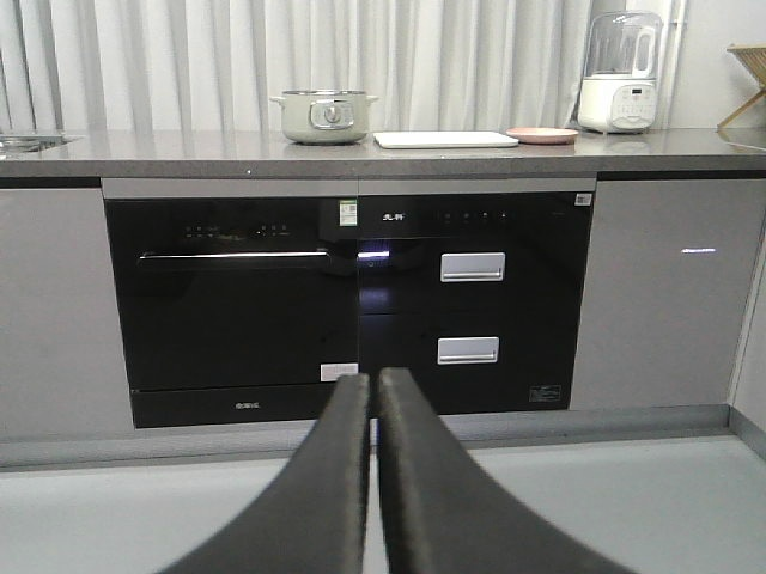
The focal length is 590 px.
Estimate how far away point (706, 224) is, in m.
1.533
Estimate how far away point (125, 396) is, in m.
1.545
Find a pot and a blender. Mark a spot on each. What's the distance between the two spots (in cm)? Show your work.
Pot: pixel (317, 116), depth ≈ 156.3 cm
Blender: pixel (618, 95), depth ≈ 182.4 cm
Gap across the image ≈ 90.4 cm
Depth gap = 182.4 - 156.3 = 26.1 cm
Total distance = √(gap across the image² + depth gap²) = √(90.4² + 26.1²) = 94.1 cm
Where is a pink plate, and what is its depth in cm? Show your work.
Position in the image: (524, 134)
Edge pixels: (507, 134), (573, 137)
Span in the image = √((573 - 507)² + (137 - 134)²) = 66 px
True span ≈ 18.0 cm
Distance from the camera = focal length × true span / span in the image = 590 × 18.0 / 66 = 160.9 cm
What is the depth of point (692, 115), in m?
2.080
